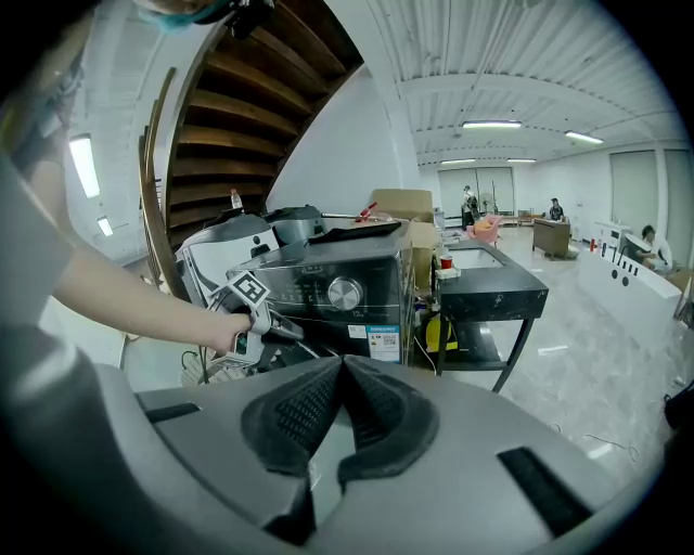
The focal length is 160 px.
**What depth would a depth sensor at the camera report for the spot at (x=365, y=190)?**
158.1 cm.

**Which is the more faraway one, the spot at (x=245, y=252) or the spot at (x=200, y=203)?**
The spot at (x=200, y=203).

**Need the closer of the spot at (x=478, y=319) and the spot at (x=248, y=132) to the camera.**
The spot at (x=478, y=319).

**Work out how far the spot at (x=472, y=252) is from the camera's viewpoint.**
107.7 cm.

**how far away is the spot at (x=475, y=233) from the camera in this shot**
299.7 cm.

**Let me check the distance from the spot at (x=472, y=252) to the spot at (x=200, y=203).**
252.0 cm.

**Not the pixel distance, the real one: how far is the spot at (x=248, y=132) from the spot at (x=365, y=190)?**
128.0 cm.

